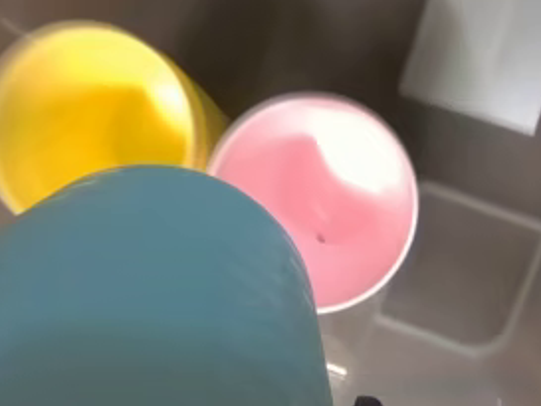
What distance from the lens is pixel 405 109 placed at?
0.33 metres

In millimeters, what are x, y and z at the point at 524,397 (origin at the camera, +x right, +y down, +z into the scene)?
(134, 103, 327)

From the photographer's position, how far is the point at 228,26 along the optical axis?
1.111 ft

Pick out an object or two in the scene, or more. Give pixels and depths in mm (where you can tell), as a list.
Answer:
- container [480,305]: 327 mm
- pink cup [318,201]

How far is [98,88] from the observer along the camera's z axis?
0.28 meters

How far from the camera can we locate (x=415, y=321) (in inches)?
13.16

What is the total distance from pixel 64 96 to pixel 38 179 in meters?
0.04

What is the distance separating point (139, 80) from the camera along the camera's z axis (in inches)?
11.11

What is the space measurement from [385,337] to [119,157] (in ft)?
0.54

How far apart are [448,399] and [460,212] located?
3.94 inches

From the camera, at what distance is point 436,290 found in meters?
0.33

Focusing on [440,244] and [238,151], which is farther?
[440,244]

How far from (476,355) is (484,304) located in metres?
0.03

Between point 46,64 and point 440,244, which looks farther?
point 440,244

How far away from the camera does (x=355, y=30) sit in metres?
0.33

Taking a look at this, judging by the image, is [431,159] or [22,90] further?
[431,159]

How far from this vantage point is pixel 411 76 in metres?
0.32

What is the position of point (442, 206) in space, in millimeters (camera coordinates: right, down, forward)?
(90, 2, 327)
